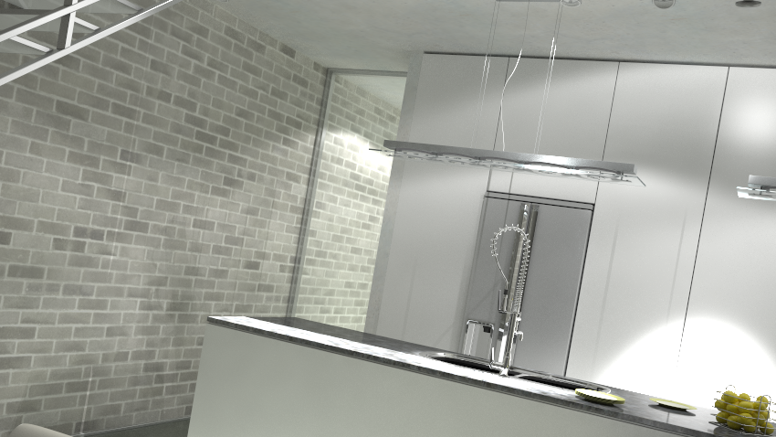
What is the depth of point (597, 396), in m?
3.60
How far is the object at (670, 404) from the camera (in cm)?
385.2
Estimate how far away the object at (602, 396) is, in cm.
360.9
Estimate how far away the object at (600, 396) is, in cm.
360.9
